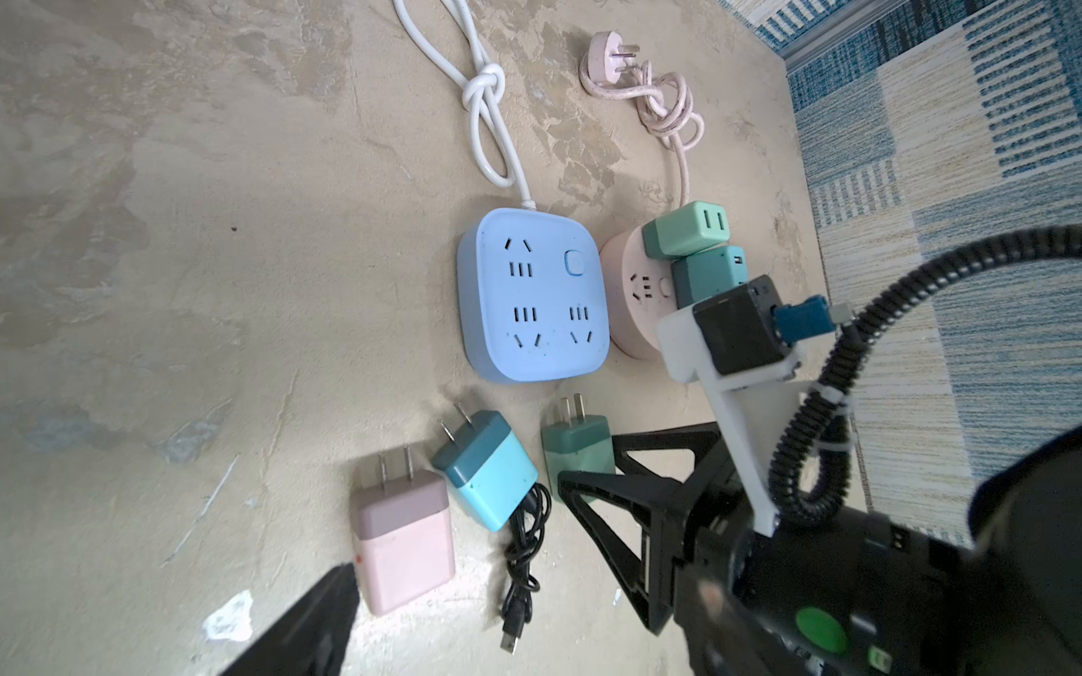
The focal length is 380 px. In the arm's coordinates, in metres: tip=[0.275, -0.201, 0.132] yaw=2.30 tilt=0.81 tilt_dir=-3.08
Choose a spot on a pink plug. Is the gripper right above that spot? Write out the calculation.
Pink plug: pixel (403, 538)
Spot straight below the gripper: (386, 462)
Gap right in the image ≈ 0.002 m
Gap up in the image ≈ -0.026 m
Image right, in the arm's axes = (cos(yaw), sin(yaw)) = (cos(2.30), sin(2.30)) = (-0.666, 0.746)
Image up, in the arm's axes = (-sin(yaw), cos(yaw)) = (-0.746, -0.666)
Move = gap right × image right + gap up × image up = 0.002 × (-0.666, 0.746) + (-0.026) × (-0.746, -0.666) = (0.018, 0.019) m
Target = tip + move = (0.275, -0.201) + (0.018, 0.019) = (0.293, -0.182) m
Length of the move = √(0.018² + 0.019²) = 0.026 m
Lined up (within 0.02 m)? 0.026 ≥ 0.02, so no
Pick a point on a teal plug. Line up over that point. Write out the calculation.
Teal plug: pixel (486, 468)
Spot straight below the gripper: (386, 462)
Gap right in the image ≈ 0.043 m
Gap up in the image ≈ -0.003 m
Image right, in the arm's axes = (cos(yaw), sin(yaw)) = (cos(2.30), sin(2.30)) = (-0.666, 0.746)
Image up, in the arm's axes = (-sin(yaw), cos(yaw)) = (-0.746, -0.666)
Move = gap right × image right + gap up × image up = 0.043 × (-0.666, 0.746) + (-0.003) × (-0.746, -0.666) = (-0.026, 0.034) m
Target = tip + move = (0.275, -0.201) + (-0.026, 0.034) = (0.249, -0.167) m
Length of the move = √((-0.026)² + 0.034²) = 0.043 m
Lined up already (within 0.02 m)? 0.043 ≥ 0.02, so no
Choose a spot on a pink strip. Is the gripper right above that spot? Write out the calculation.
Pink strip: pixel (635, 305)
Spot straight below the gripper: (386, 462)
Gap right in the image ≈ 0.167 m
Gap up in the image ≈ 0.091 m
Image right, in the arm's axes = (cos(yaw), sin(yaw)) = (cos(2.30), sin(2.30)) = (-0.666, 0.746)
Image up, in the arm's axes = (-sin(yaw), cos(yaw)) = (-0.746, -0.666)
Move = gap right × image right + gap up × image up = 0.167 × (-0.666, 0.746) + 0.091 × (-0.746, -0.666) = (-0.179, 0.064) m
Target = tip + move = (0.275, -0.201) + (-0.179, 0.064) = (0.096, -0.137) m
Length of the move = √((-0.179)² + 0.064²) = 0.190 m
Lined up (within 0.02 m)? 0.190 ≥ 0.02, so no
